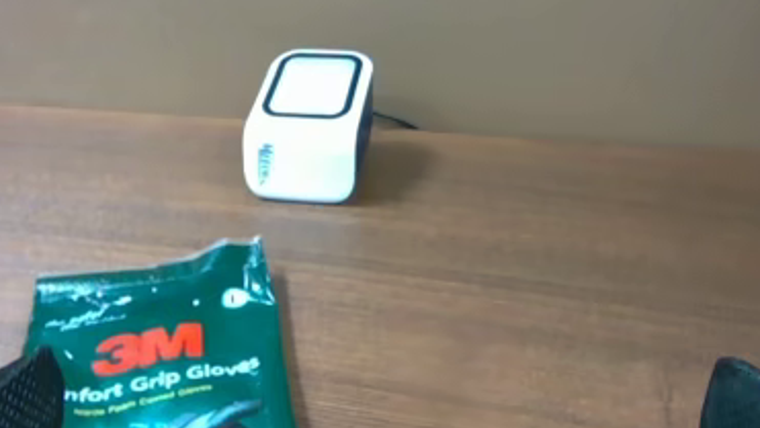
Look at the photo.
Question: Along the approach direction, how far is the scanner near <312, 125> past the fingertips (millimeters)? A rough figure will do.
Answer: 393 mm

Question: Is the teal packet near <169, 386> positioned to the left or right of the gripper in this frame?
Answer: left

Question: The scanner near <312, 125>, left of the hand or right of it?
Answer: left

Question: How far must you still advance to be level with the teal packet near <169, 386> (millimeters)? A rough figure will do.
Answer: 173 mm

